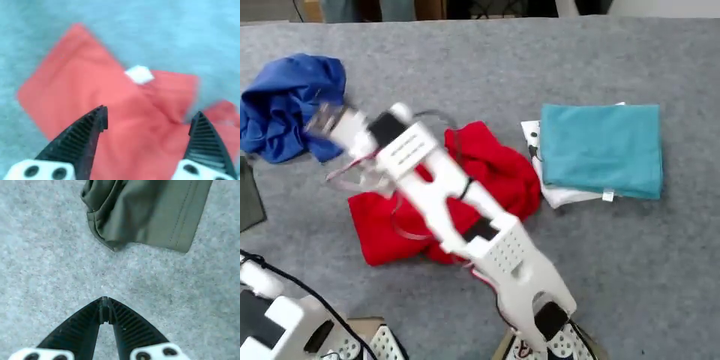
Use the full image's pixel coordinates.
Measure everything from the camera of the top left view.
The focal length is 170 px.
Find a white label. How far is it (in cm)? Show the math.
Pixel: (140, 73)
Endpoints: (131, 79), (149, 69)
Size in pixels = √((149 - 131)² + (79 - 69)²) = 21 px
Actual size ≈ 2.1 cm
Distance from the camera = focal length × actual size / size in pixels = 170 × 2.1 / 21 = 17.0 cm
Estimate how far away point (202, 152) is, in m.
0.086
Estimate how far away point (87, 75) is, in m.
0.176
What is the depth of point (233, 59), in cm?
17.2
